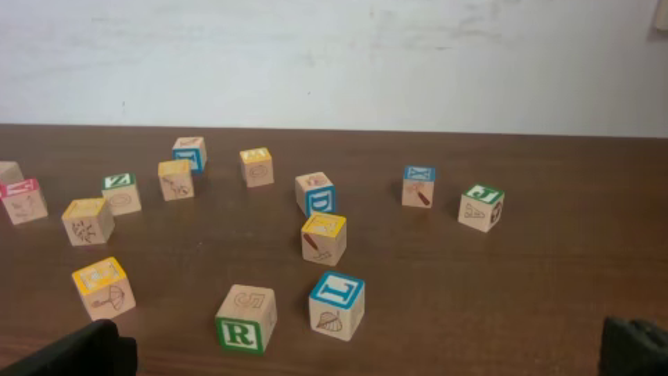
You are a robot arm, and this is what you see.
Which is the closer of the two, the surface at (622, 210) or the scuffed white wall at (318, 18)?
[1] the scuffed white wall at (318, 18)
[2] the surface at (622, 210)
Answer:
2
Who is nearer to the camera, the surface at (241, 60) or the surface at (226, 183)?
[1] the surface at (241, 60)
[2] the surface at (226, 183)
Answer:
2
Is the surface at (652, 93) more distant from the camera than 0.2 m?
[1] Yes
[2] No
Answer:
1
